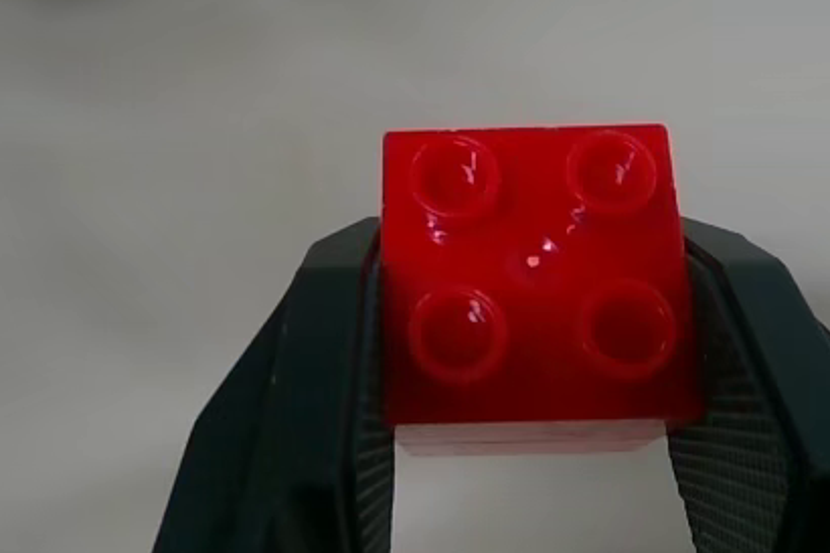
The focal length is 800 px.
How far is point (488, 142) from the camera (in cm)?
8.3
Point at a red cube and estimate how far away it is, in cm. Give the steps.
Position in the image: (535, 284)
Edge pixels: (383, 282), (686, 274)
Size in pixels = √((686 − 383)² + (282 − 274)²) = 303 px
Actual size ≈ 3.0 cm
Distance from the camera = focal length × actual size / size in pixels = 800 × 3.0 / 303 = 7.9 cm
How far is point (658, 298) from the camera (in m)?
0.08
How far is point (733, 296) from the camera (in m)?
0.07
